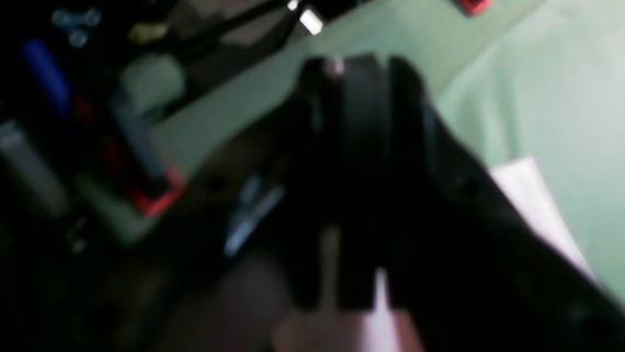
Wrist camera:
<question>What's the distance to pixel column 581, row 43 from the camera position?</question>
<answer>57 cm</answer>
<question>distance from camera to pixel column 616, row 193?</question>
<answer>50 cm</answer>
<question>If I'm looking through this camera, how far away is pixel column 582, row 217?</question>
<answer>48 cm</answer>
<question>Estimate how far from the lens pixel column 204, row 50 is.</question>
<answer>93 cm</answer>
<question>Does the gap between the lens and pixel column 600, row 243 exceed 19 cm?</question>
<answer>Yes</answer>
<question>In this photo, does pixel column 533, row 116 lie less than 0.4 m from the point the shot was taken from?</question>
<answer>No</answer>
